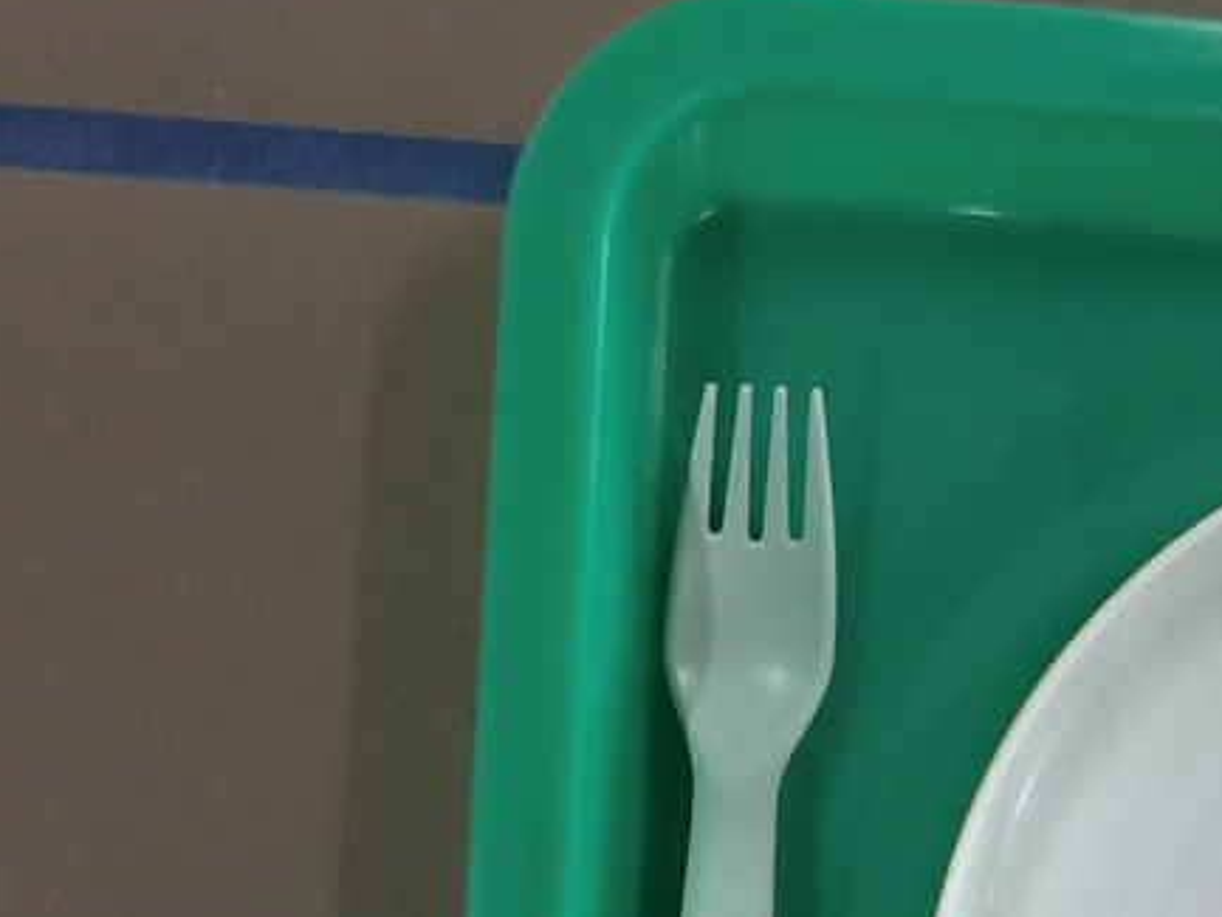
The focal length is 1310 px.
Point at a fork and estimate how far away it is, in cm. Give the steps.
Position in the image: (752, 593)
Edge pixels: (681, 715), (814, 715)
Span in pixels = 814 - 681 = 133 px
Actual span ≈ 2.0 cm
Depth = focal length * actual span / span in pixels = 1310 * 2.0 / 133 = 19.7 cm
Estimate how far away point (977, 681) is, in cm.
20.4
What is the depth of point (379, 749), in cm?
20.0
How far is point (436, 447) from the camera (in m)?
0.20
